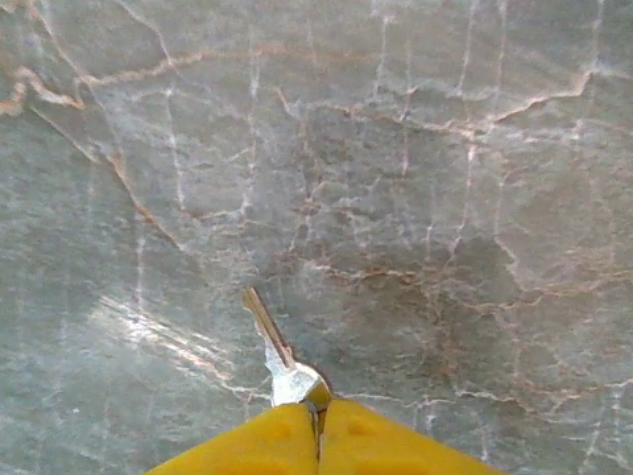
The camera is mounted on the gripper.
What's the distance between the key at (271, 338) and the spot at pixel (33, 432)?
about 6 centimetres
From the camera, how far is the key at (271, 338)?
about 11 centimetres
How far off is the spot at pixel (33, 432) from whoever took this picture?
about 12 centimetres
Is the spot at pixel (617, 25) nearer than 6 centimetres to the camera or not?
no
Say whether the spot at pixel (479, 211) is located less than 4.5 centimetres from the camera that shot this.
no
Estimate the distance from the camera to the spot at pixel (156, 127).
about 10 centimetres
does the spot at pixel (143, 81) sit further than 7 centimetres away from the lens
yes
